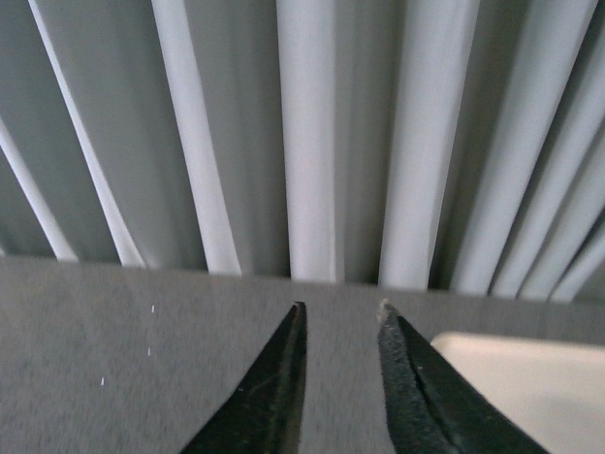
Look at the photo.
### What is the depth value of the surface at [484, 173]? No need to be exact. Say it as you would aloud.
four hundred forty-eight millimetres

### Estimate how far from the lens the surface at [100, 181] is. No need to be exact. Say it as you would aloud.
four hundred ninety-nine millimetres

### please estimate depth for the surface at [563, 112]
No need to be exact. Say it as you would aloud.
three hundred ninety-three millimetres

